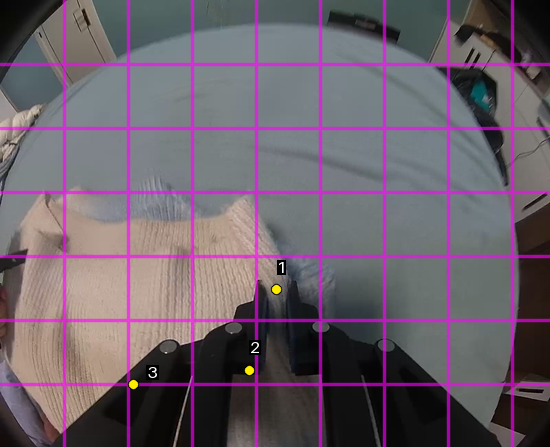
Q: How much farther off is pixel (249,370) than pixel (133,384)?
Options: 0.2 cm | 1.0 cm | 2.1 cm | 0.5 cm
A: 2.1 cm
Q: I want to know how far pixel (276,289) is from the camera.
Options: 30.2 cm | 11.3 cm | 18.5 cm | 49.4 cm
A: 11.3 cm
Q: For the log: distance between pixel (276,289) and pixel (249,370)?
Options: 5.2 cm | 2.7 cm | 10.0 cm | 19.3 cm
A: 5.2 cm
